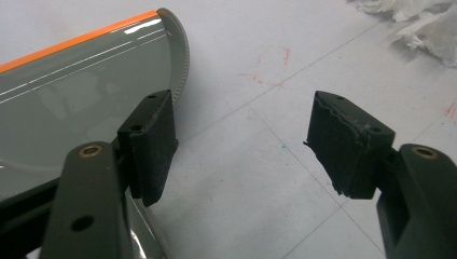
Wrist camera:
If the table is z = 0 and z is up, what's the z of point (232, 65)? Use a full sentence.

Measured up from the table, point (232, 65) is at 0 mm.

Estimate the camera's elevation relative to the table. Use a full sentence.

The lens's height over the table is 145 mm.

